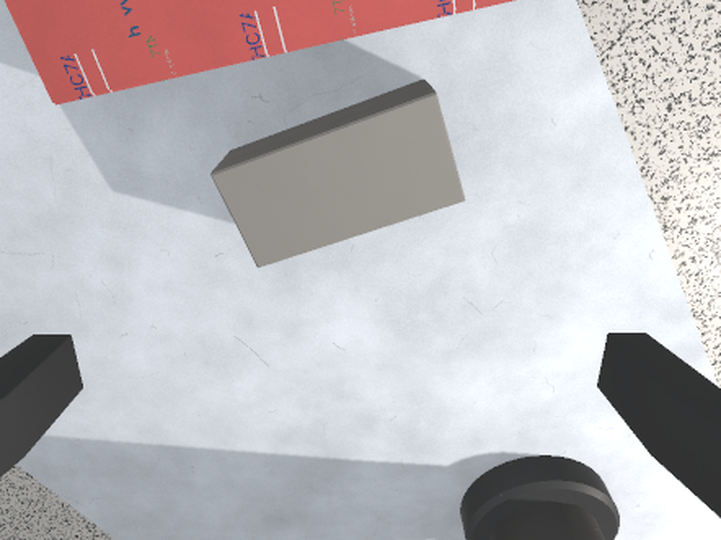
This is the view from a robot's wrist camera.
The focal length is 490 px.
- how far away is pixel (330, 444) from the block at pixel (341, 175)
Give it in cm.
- 17.5 cm
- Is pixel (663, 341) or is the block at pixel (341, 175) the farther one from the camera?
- The more distant is pixel (663, 341).
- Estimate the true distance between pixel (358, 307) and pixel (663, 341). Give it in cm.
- Just about 15.6 cm.
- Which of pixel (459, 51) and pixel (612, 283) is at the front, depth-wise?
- I'd say pixel (459, 51).
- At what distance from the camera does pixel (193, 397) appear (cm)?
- That's 26.7 cm.
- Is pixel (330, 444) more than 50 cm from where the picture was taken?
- nope
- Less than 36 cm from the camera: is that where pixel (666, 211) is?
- yep
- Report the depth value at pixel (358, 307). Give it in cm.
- 24.0 cm from the camera.
